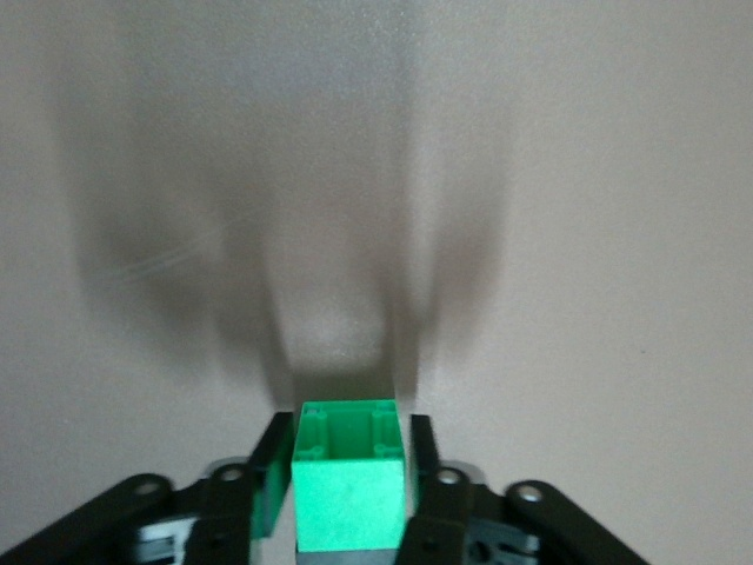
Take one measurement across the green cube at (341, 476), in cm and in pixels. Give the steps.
True span ≈ 3.1 cm
Opposite edges: (293, 478), (405, 474)
Span in pixels = √((405 − 293)² + (478 − 474)²) = 112 px
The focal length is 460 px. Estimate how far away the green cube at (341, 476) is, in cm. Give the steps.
Distance from the camera = focal length × true span / span in pixels = 460 × 3.1 / 112 = 12.7 cm
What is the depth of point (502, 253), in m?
0.16
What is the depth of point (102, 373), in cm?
16.1
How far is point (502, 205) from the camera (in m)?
0.15
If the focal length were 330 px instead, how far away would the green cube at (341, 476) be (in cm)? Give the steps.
Distance from the camera = focal length × true span / span in pixels = 330 × 3.1 / 112 = 9.1 cm
